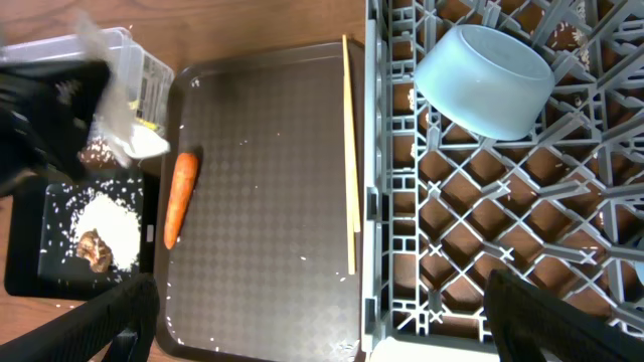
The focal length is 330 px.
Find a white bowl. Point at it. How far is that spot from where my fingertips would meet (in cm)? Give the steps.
Where the fingertips would meet: at (318, 298), depth ≈ 9.5 cm
White bowl: at (484, 76), depth ≈ 24.9 cm
Forward = object depth - fingertip depth = 24.9 - 9.5 = 15.4 cm
Right of the fingertips ≈ 12.7 cm
Down from the fingertips ≈ -11.3 cm
Total distance = √(forward² + right² + down²) = √(15.4² + 12.7² + (-11.3)²) = 22.9 cm
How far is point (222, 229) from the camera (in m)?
0.44
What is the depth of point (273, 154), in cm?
42.9
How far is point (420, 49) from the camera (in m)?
0.37
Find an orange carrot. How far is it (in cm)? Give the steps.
Position in the image: (186, 166)
Edges: (170, 249), (189, 153)
Span in pixels = √((189 - 170)² + (249 - 153)²) = 98 px
Actual span ≈ 13.6 cm
Distance = focal length · actual span / span in pixels = 330 · 13.6 / 98 = 45.8 cm
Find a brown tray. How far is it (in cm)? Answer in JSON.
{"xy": [260, 292], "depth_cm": 41.0}
